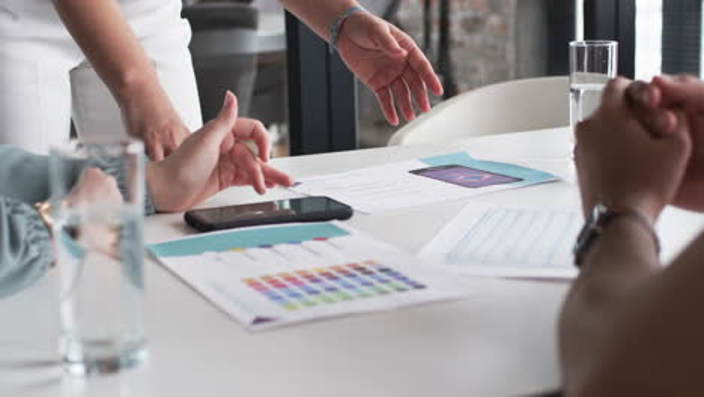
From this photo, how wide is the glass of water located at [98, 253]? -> 5.8 cm
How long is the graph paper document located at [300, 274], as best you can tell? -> 24.9 cm
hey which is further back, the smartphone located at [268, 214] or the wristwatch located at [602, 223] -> the smartphone
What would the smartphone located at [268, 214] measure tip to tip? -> 15.5 cm
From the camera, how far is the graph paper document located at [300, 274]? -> 120.8 cm
